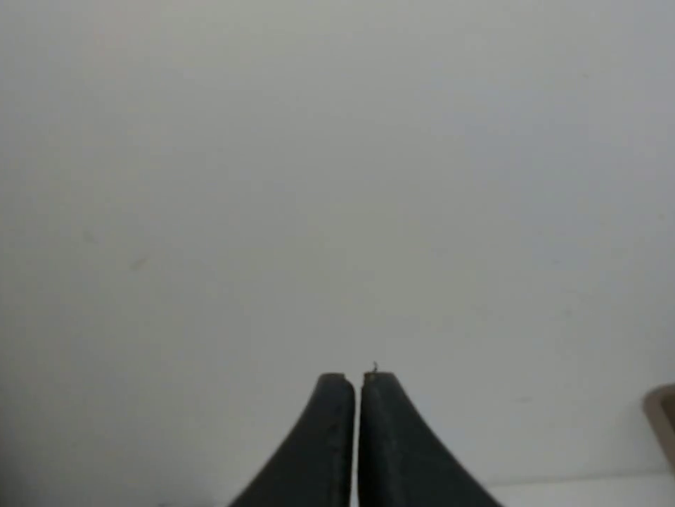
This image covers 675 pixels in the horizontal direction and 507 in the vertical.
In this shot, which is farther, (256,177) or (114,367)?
(114,367)

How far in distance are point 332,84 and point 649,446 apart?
0.412 m

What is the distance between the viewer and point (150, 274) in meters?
0.560

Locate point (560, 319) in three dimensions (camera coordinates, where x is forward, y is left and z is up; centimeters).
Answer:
(52.9, -18.7, -5.5)

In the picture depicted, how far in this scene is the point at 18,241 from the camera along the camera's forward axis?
56.4cm

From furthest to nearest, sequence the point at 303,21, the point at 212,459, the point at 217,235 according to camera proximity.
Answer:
the point at 212,459, the point at 217,235, the point at 303,21

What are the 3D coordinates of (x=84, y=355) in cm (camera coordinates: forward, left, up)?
(60.0, 23.7, -9.6)

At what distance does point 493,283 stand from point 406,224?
8.8 centimetres

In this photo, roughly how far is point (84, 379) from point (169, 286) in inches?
5.49

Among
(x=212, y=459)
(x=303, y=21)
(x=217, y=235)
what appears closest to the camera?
(x=303, y=21)

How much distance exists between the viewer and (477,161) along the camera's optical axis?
49.6 cm

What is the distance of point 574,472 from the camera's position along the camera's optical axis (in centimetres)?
57.2

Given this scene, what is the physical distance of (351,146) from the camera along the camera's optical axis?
0.503 metres

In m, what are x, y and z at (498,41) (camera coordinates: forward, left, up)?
(0.466, -0.117, 0.155)

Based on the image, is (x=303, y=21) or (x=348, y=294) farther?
(x=348, y=294)

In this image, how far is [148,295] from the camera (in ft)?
1.866

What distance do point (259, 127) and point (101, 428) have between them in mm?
347

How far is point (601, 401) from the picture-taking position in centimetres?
54.6

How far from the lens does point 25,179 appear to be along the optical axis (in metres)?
0.544

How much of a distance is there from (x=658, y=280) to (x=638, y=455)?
0.164 metres

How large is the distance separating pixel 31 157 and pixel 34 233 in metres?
0.067

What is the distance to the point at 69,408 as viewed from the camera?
627mm

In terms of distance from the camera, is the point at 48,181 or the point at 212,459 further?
the point at 212,459
